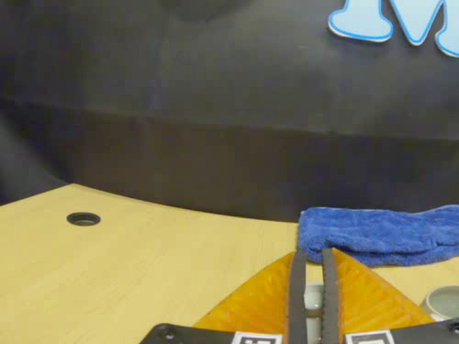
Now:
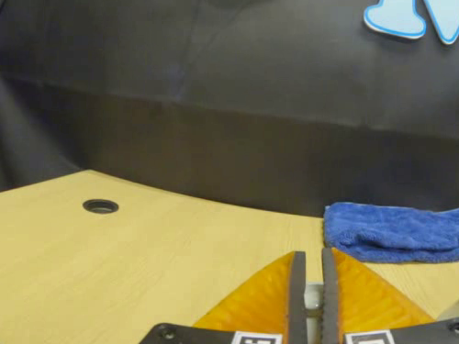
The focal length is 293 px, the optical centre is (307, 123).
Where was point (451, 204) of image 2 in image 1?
[427, 205]
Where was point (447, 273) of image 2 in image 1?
[419, 277]
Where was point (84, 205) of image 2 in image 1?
[69, 218]
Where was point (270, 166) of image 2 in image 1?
[243, 174]
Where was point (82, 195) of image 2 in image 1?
[66, 209]
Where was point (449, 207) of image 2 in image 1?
[425, 208]
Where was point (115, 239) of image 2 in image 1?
[99, 249]
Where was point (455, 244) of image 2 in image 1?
[429, 246]
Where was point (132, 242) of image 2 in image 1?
[114, 253]
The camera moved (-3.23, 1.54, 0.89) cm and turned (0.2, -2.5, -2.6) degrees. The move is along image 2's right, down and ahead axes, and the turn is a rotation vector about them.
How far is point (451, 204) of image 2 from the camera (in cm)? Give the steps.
Match in image 1: (427, 205)
Lens distortion: too large to triangulate
Depth by eye ≈ 54.6 cm
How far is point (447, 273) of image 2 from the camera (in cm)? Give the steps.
Match in image 1: (419, 277)
Lens distortion: too large to triangulate
Depth by eye ≈ 31.6 cm
